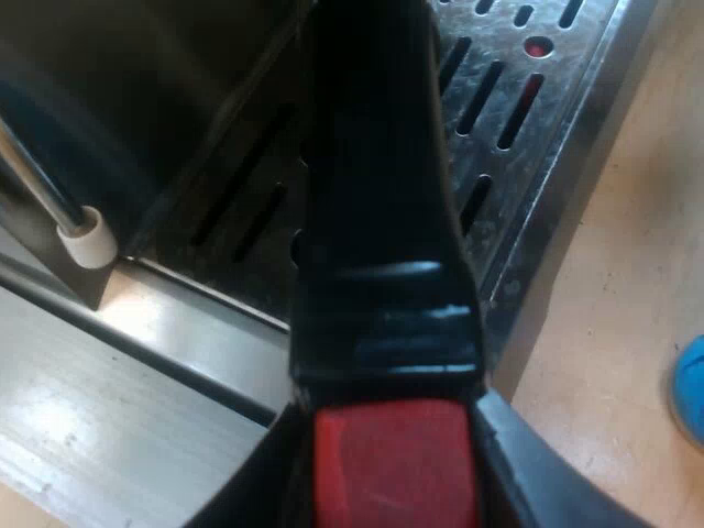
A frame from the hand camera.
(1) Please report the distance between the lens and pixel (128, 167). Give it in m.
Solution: Close to 0.209 meters.
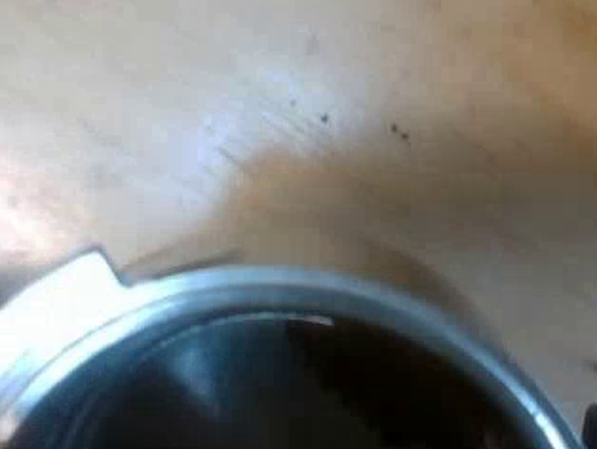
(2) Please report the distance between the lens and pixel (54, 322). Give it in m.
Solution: Close to 0.096 meters.
